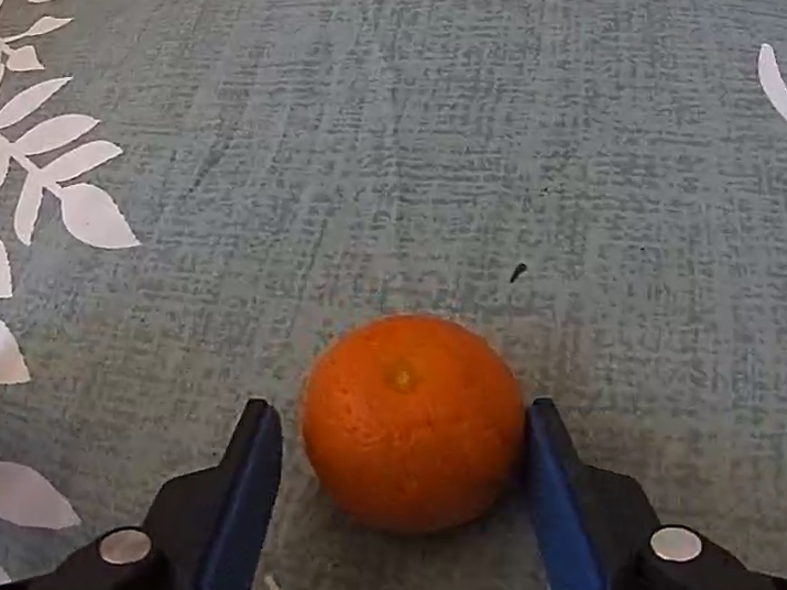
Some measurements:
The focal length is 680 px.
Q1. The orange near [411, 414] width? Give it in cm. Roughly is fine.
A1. 4 centimetres

